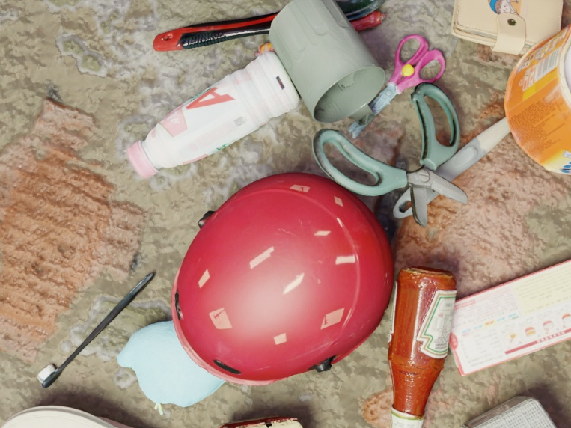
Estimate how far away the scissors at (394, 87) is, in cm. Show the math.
Edges: (416, 34), (355, 138)
True size parallel to the image plane ≈ 13.4 cm
Apparent size = √((416 − 355)² + (138 − 34)²) = 121 px
Focal length ≈ 690 px
Depth = focal length × true size / apparent size = 690 × 13.4 / 121 = 76.4 cm
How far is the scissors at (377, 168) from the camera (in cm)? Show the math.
Edges: (323, 171), (456, 110)
True size parallel to the image plane ≈ 14.8 cm
Apparent size = √((456 − 323)² + (171 − 110)²) = 146 px
Depth = focal length × true size / apparent size = 690 × 14.8 / 146 = 69.9 cm
